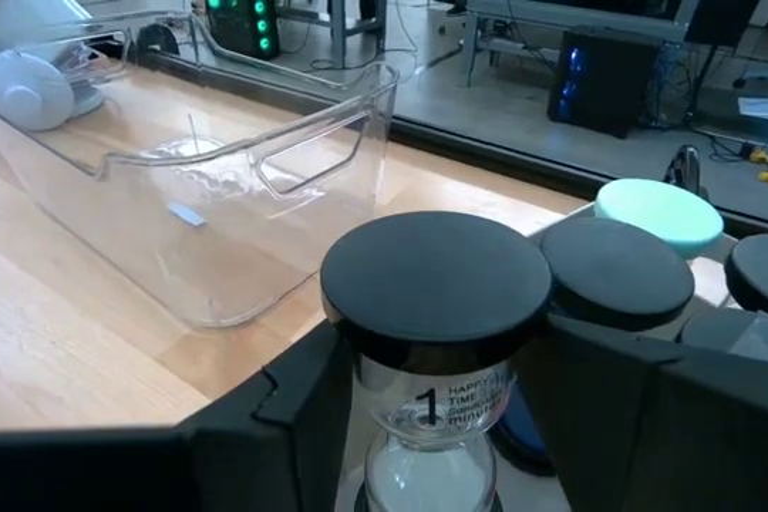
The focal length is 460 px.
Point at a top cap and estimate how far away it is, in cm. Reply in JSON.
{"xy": [435, 278], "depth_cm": 9.1}
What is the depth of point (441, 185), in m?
0.383
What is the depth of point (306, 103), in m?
0.487
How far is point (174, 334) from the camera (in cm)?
24.6
